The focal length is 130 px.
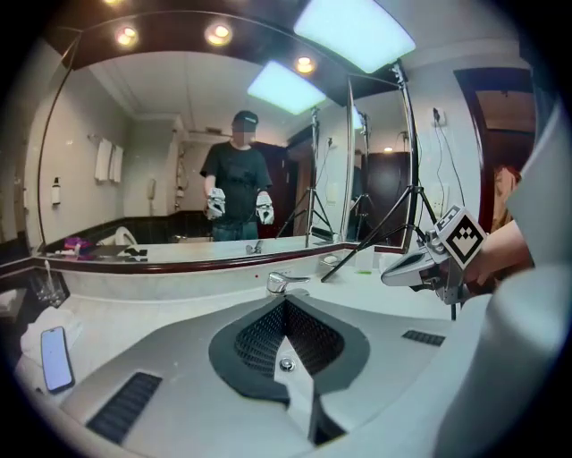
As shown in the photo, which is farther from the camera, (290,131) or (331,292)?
(290,131)

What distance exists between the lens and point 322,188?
1.112 m

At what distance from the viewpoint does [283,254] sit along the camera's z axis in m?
0.487

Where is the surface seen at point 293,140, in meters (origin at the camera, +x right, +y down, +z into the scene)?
(0.122, -1.184, 1.660)

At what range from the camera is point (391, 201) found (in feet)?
2.450

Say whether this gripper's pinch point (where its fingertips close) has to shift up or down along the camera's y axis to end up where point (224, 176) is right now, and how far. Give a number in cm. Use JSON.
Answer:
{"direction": "up", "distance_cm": 43.1}

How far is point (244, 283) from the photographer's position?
0.431 meters

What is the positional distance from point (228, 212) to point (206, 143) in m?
1.390

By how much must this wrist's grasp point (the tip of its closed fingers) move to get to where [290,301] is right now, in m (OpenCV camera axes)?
(-0.004, 0.004, -0.014)

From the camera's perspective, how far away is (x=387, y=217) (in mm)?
417

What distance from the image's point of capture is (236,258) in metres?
0.407

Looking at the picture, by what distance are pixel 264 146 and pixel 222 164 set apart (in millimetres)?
1040

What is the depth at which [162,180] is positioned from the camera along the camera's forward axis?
1.214 metres

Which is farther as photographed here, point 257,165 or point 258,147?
point 258,147

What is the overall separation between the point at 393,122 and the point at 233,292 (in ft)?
4.429

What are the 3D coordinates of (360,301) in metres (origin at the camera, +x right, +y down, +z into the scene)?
(0.272, 0.268, 0.411)

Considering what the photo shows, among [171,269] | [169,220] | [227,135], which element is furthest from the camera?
[227,135]

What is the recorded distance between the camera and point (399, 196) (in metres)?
0.707

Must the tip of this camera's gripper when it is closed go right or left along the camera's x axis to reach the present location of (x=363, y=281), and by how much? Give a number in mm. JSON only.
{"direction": "right", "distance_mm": 353}

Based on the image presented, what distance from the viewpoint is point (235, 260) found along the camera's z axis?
0.402 meters

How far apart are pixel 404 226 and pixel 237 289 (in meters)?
0.632

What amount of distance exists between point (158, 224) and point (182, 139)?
111.4cm

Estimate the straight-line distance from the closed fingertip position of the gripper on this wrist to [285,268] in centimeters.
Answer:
40.8

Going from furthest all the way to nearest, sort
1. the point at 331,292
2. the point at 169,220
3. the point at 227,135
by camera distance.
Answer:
the point at 227,135
the point at 169,220
the point at 331,292

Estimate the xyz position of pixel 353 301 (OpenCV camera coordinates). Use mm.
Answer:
(245, 266, 414)

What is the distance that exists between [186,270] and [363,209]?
102.3 centimetres

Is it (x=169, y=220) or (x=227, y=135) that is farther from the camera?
(x=227, y=135)
